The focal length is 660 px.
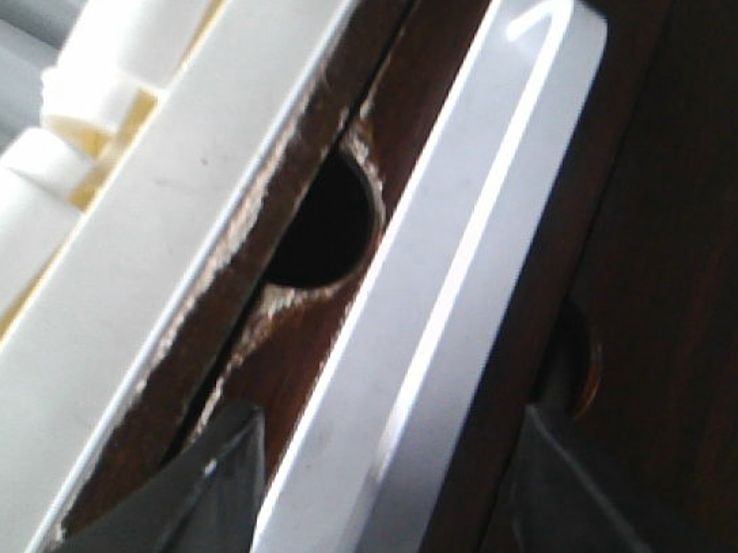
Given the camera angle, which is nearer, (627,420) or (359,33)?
(359,33)

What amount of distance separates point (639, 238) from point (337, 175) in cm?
10.1

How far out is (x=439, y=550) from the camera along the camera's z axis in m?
0.169

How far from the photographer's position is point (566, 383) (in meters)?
0.193

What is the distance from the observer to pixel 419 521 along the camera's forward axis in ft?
0.432

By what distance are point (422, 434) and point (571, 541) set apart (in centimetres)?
5.1

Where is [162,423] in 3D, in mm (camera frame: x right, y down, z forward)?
(-44, 32, 147)

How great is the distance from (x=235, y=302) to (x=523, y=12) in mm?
108

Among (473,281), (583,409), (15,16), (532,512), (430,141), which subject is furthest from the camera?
(15,16)

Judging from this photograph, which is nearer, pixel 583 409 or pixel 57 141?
pixel 57 141

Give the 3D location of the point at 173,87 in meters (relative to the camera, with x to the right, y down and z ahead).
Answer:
(-0.047, -0.045, 0.160)

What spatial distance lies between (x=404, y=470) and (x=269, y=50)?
0.107 m

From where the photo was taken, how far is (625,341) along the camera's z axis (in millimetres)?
202

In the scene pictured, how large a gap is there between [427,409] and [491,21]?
0.104m

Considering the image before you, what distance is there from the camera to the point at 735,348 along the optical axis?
0.220m

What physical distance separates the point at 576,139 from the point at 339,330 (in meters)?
0.095

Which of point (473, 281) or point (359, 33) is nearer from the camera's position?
point (473, 281)

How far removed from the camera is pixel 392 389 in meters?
0.155

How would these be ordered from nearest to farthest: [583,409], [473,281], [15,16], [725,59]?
[473,281], [583,409], [725,59], [15,16]

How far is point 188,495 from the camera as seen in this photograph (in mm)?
79

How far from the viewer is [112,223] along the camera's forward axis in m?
0.152

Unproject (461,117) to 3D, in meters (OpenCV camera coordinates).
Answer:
(0.024, -0.041, 0.169)

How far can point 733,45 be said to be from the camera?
232 millimetres
